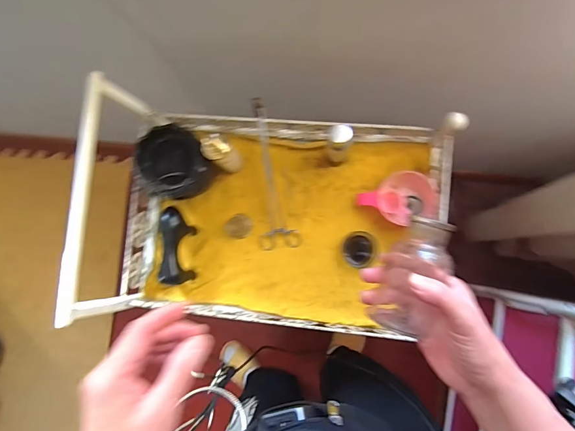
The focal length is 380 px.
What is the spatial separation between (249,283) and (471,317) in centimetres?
40.2

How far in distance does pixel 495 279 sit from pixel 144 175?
3.768 feet

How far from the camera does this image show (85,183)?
1.626 feet

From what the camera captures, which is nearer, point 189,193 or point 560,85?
point 189,193

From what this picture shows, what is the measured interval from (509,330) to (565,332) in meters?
0.345

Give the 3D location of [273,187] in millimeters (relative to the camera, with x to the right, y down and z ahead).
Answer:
(-24, -46, 627)

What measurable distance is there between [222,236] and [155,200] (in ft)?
0.460

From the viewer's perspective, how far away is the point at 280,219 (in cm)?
64.4

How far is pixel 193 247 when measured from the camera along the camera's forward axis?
0.660 meters

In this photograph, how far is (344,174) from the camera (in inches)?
25.50

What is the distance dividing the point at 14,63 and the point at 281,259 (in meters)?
0.948

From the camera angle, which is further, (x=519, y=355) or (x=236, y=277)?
(x=519, y=355)

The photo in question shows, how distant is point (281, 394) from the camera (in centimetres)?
108.1

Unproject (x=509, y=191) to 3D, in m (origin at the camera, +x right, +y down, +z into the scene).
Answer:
(0.656, -0.070, 1.135)

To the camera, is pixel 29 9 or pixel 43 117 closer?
pixel 29 9

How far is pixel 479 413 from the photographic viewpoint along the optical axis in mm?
331

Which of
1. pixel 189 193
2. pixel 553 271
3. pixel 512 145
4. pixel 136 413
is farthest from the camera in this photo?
pixel 553 271

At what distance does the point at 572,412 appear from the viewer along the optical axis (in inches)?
12.84

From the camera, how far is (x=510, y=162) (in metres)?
0.901

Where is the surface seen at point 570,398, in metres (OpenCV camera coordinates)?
(0.248, 0.161, 0.334)

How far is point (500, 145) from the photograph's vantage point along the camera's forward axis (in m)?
0.875

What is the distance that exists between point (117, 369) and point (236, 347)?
99.8 cm

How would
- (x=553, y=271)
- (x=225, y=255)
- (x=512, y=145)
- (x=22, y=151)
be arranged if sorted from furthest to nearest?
(x=22, y=151) → (x=553, y=271) → (x=512, y=145) → (x=225, y=255)
